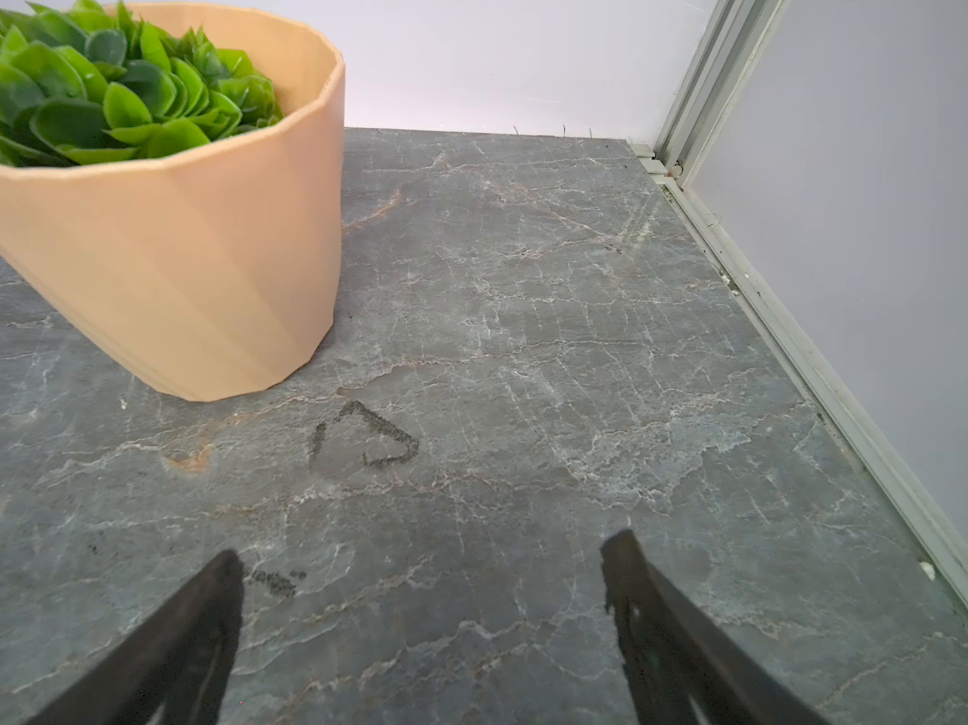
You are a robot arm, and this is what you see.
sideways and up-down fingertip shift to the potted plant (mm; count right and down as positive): -94, -77
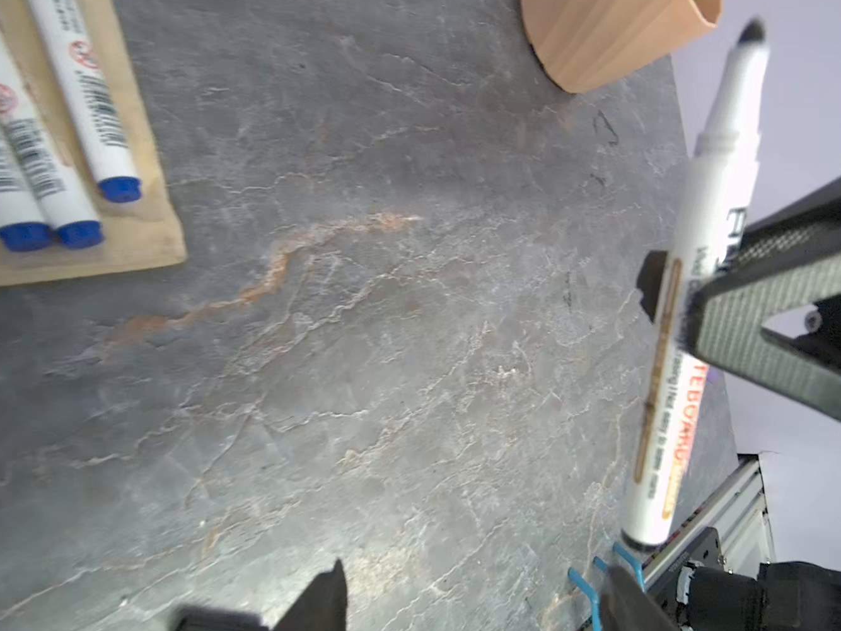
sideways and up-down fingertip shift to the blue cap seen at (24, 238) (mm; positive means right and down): -145, -56
